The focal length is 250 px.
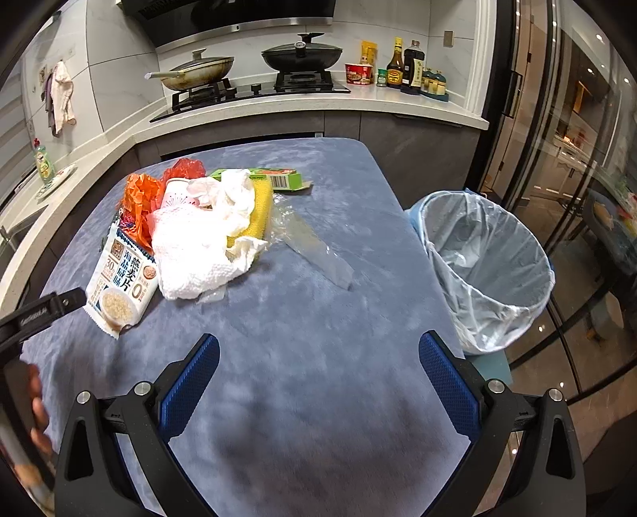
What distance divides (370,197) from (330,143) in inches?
9.23

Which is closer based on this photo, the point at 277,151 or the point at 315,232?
the point at 315,232

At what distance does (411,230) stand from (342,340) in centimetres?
18.0

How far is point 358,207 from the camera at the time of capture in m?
0.34

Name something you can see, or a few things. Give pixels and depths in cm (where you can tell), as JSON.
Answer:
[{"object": "clear wrapper", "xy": [318, 247]}, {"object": "yellow sponge", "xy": [262, 207], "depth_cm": 29.4}, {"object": "counter", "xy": [278, 107], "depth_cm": 63.2}, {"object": "packet", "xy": [119, 282], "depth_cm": 21.4}, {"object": "green box", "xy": [275, 177], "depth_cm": 33.9}, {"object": "lined trash bin", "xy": [489, 271], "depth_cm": 41.9}]

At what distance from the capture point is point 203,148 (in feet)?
2.33

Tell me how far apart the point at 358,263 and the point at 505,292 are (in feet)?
1.09

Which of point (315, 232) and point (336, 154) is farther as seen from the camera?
point (336, 154)

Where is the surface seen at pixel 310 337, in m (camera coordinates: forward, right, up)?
(0.216, -0.009, -0.063)

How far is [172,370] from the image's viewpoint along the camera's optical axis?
7.8cm

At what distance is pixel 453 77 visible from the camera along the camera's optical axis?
0.74 metres

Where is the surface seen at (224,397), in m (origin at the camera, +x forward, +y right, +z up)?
(0.178, -0.081, -0.110)

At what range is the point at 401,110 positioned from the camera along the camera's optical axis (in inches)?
26.11

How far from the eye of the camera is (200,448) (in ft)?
0.48

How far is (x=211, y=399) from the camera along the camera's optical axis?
0.17 m

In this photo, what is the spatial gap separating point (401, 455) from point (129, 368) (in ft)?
0.88

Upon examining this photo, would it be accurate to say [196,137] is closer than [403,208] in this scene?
Yes

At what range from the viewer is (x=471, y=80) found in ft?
2.09
